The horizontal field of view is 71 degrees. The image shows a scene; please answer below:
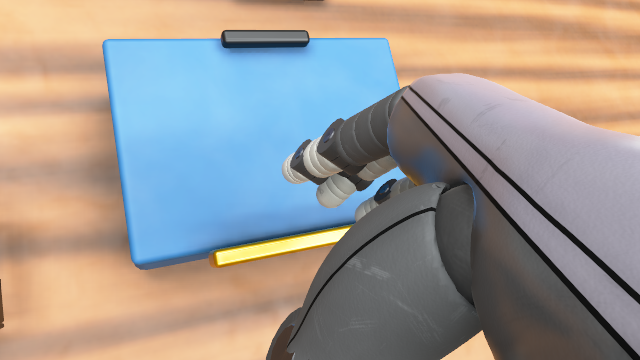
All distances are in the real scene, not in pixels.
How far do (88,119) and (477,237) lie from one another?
1.069 feet

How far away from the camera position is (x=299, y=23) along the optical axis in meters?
0.411

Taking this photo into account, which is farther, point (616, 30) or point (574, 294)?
point (616, 30)

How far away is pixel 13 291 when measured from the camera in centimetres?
28.6

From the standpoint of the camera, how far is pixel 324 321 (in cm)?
8.7

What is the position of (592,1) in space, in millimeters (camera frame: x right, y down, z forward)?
(347, -227, 575)

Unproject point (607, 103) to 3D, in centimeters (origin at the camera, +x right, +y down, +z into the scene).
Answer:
(34.2, -9.1, 53.7)

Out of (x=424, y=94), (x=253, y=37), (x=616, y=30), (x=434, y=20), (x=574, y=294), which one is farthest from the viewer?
(x=616, y=30)

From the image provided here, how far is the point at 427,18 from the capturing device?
0.468 metres

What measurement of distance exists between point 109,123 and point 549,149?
327 mm

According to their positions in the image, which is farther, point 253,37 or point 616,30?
point 616,30

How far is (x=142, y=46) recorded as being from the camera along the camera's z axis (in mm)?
275

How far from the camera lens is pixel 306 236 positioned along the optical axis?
0.849 feet

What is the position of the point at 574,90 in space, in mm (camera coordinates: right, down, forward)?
(294, -103, 522)

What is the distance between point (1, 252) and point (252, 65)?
201 mm

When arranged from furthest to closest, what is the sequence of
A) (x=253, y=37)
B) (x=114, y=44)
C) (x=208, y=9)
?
(x=208, y=9)
(x=253, y=37)
(x=114, y=44)

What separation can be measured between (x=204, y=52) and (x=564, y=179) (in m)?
0.264

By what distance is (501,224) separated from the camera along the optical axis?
0.064 meters

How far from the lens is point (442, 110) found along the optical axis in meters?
0.099

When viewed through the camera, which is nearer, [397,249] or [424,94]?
[397,249]

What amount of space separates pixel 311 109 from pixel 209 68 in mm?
71

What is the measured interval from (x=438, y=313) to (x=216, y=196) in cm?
21.2

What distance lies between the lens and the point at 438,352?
8.1 cm
